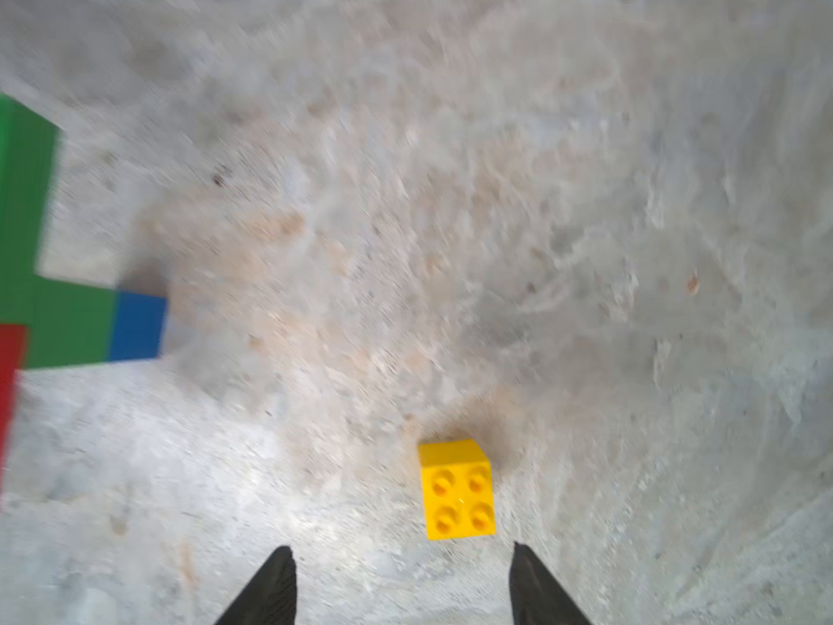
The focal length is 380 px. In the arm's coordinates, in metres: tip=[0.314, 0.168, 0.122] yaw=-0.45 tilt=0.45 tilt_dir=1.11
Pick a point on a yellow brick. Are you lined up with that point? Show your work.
Yellow brick: at (457, 491)
Spot straight below the gripper: (397, 440)
Error right in the image ~ 0.028 m
Error up in the image ~ -0.012 m
Image right, in the arm's axes = (cos(yaw), sin(yaw)) = (cos(-0.45), sin(-0.45)) = (0.900, -0.435)
Image up, in the arm's axes = (-sin(yaw), cos(yaw)) = (0.435, 0.900)
Move = error right * image right + error up * image up = 0.028 * (0.900, -0.435) + (-0.012) * (0.435, 0.900) = (0.020, -0.023) m
Goal = tip + move = (0.314, 0.168) + (0.020, -0.023) = (0.334, 0.145) m
Length of the move = sqrt(0.020**2 + (-0.023)**2) = 0.030 m
Lined up (within 0.02 m)? 0.030 >= 0.02, so no
